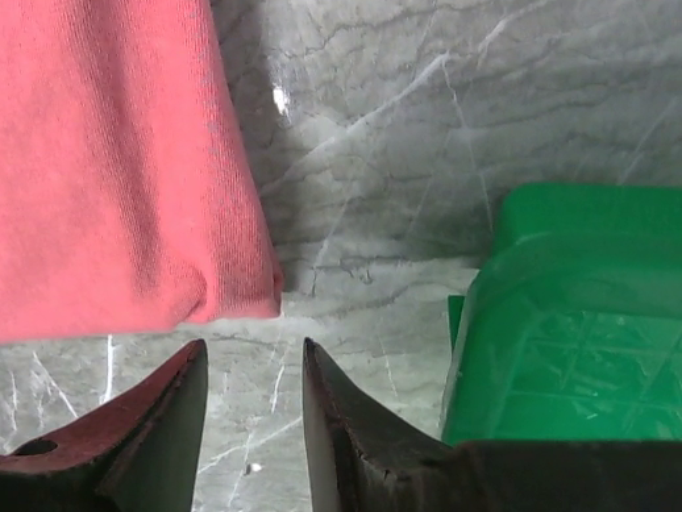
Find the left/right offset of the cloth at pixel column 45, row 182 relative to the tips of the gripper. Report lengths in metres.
left by 0.061 m
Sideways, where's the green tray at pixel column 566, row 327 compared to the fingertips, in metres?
right by 0.102 m
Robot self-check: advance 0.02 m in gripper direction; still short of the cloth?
yes
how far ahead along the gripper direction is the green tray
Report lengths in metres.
roughly 0.018 m
